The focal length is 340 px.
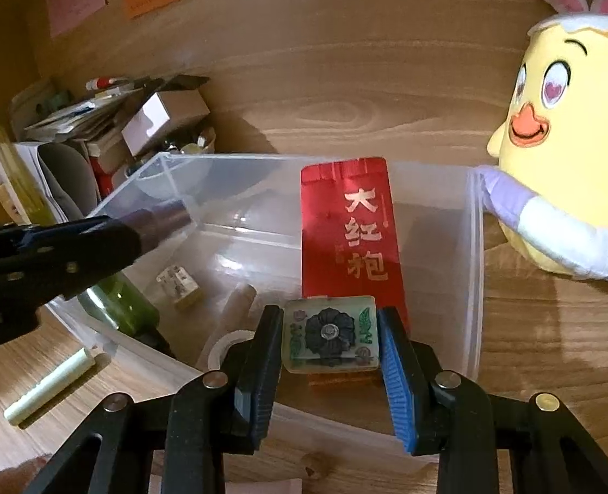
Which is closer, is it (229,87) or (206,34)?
(206,34)

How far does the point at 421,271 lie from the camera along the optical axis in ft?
0.731

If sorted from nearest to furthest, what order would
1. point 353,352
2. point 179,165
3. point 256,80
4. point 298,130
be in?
point 353,352 → point 179,165 → point 256,80 → point 298,130

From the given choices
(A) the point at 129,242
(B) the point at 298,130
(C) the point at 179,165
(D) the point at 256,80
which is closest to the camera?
(A) the point at 129,242

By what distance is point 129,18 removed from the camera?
0.290 meters

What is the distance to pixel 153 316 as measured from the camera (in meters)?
0.203

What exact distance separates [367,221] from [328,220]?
0.075ft

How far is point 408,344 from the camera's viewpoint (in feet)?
0.299

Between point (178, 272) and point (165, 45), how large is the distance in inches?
10.27

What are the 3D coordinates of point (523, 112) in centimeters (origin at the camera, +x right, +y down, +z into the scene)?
(13.4, -8.2, 16.2)

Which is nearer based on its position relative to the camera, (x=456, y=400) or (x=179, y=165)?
(x=456, y=400)

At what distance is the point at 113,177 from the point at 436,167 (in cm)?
32.8

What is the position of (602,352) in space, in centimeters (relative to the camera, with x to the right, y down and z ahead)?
(18.5, 7.0, 14.0)

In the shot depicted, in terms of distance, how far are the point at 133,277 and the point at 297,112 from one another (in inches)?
8.76

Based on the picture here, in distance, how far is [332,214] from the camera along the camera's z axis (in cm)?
19.5

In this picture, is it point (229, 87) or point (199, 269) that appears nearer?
point (199, 269)

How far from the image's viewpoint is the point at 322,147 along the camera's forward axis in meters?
0.341

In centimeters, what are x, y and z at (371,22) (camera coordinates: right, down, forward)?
(5.5, -19.3, 23.8)

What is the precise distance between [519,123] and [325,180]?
130 millimetres

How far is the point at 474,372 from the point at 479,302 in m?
0.030

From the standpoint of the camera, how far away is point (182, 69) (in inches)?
12.73

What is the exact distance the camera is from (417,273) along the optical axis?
0.222 m

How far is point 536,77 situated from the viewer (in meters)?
0.146
